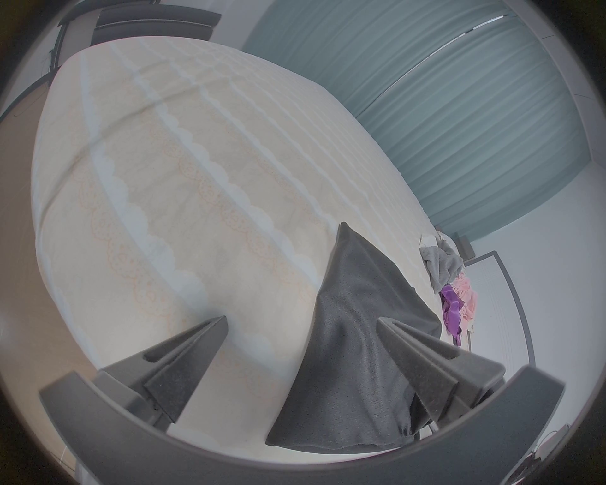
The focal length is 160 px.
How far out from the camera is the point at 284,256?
0.443 ft

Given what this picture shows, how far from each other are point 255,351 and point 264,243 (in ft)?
0.256

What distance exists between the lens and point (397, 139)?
1.155m

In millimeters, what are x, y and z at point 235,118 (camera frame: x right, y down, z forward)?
(-87, -161, 171)

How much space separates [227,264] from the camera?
10.3 cm

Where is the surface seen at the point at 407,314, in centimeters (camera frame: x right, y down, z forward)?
(15.3, 10.5, 20.2)

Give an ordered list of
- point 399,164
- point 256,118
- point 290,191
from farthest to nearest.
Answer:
point 399,164 → point 256,118 → point 290,191

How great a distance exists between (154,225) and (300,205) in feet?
0.441

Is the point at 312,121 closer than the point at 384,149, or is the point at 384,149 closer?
the point at 312,121

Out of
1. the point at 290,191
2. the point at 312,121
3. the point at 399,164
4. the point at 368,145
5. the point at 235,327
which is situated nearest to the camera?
the point at 235,327

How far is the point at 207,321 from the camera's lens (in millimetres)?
74

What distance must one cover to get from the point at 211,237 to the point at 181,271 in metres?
0.030

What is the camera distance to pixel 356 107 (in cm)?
113.9

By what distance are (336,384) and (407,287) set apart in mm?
179

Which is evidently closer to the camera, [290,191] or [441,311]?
[290,191]

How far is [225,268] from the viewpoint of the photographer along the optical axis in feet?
0.333

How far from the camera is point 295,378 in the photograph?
0.092 meters

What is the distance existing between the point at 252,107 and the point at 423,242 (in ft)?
1.937

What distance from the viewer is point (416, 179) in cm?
126.6

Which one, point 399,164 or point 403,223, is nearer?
point 403,223

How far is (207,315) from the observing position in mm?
83

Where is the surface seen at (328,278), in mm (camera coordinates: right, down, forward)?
(24, 33, 149)

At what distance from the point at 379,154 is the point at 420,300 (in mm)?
787
